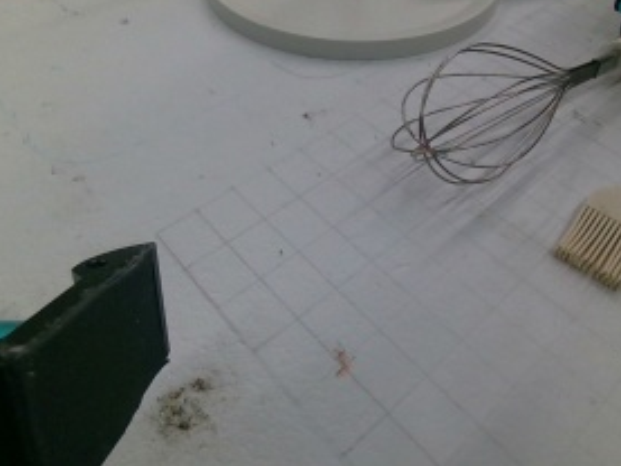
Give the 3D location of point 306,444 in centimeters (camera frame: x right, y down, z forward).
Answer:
(-0.1, 6.8, 15.5)

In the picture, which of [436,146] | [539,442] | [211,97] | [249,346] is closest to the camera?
[539,442]

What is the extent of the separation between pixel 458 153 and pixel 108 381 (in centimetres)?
20.0

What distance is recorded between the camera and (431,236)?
20.4cm

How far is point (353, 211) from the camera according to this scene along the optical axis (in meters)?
0.21

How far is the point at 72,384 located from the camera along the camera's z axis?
0.07 metres

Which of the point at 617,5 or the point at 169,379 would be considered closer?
the point at 169,379

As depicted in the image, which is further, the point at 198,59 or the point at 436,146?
the point at 198,59

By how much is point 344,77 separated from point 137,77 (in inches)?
4.59

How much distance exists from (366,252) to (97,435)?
0.14 metres

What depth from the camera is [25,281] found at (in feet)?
0.65

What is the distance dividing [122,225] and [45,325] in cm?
15.9

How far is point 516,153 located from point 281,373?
15.6 centimetres

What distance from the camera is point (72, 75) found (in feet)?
0.94

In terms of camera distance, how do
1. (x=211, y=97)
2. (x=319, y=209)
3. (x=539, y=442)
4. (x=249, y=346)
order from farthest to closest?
(x=211, y=97), (x=319, y=209), (x=249, y=346), (x=539, y=442)

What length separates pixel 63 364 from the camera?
65 millimetres

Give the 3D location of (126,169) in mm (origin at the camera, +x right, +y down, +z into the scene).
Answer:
(-86, -30, 237)

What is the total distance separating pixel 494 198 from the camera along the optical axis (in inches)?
8.53

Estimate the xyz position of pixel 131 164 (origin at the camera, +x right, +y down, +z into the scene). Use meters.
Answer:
(-0.085, -0.032, 0.238)

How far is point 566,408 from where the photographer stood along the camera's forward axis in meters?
0.16

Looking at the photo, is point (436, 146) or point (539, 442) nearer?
point (539, 442)

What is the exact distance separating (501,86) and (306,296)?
173mm

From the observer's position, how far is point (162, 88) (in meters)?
0.28
